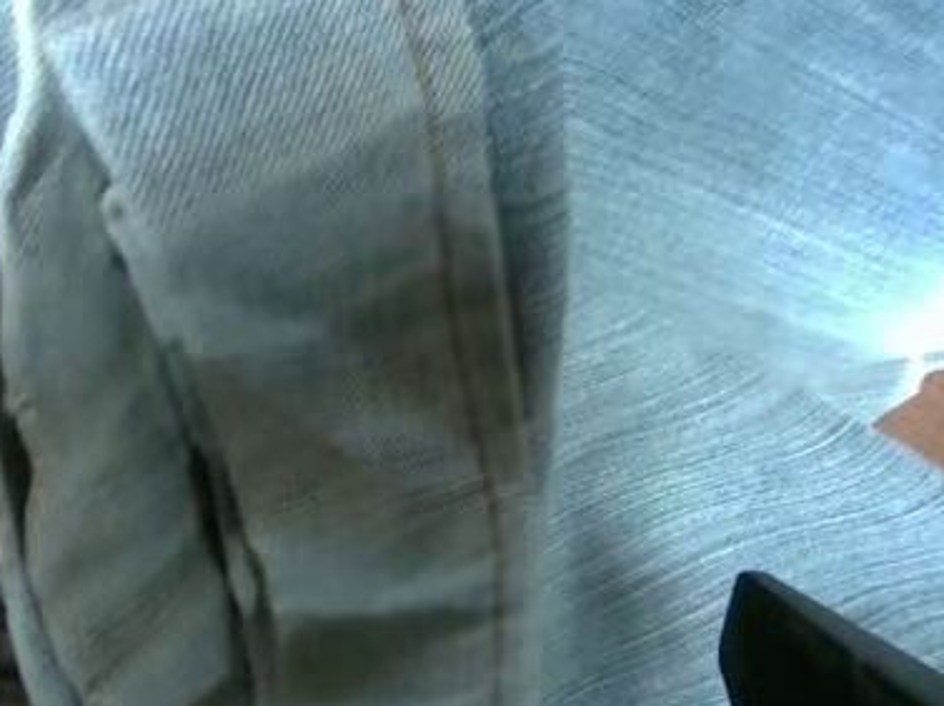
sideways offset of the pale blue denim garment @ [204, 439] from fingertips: Left: 0.024 meters
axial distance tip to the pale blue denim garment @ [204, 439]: 0.035 meters
